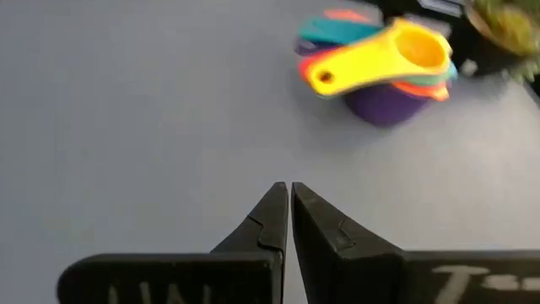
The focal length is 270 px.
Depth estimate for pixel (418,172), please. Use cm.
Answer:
approx. 25.8 cm
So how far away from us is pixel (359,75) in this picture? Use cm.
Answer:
approx. 21.0 cm
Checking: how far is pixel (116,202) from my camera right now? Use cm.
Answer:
approx. 18.1 cm
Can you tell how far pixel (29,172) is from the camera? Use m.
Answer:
approx. 0.178 m
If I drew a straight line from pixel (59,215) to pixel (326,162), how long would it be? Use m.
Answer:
approx. 0.196 m
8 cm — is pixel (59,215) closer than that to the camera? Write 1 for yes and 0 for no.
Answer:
0
